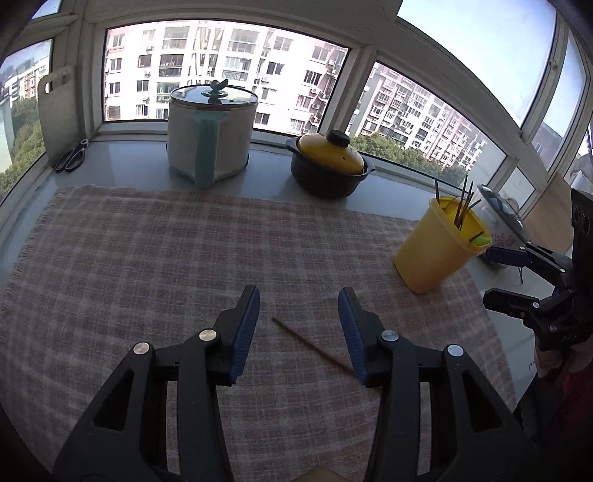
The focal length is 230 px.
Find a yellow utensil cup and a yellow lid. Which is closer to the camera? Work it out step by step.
Yellow utensil cup: at (435, 250), depth ≈ 29.7 cm
Yellow lid: at (332, 151), depth ≈ 41.2 cm
Comparison: 29.7 < 41.2
Closer: yellow utensil cup
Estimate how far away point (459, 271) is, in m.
0.437
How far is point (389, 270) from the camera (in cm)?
37.4
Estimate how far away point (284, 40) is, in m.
0.388
